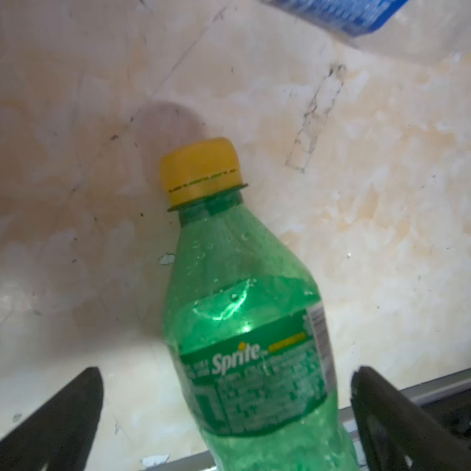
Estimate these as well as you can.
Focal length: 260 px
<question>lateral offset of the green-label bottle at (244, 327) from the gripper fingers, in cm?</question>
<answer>Right: 0.6 cm.</answer>
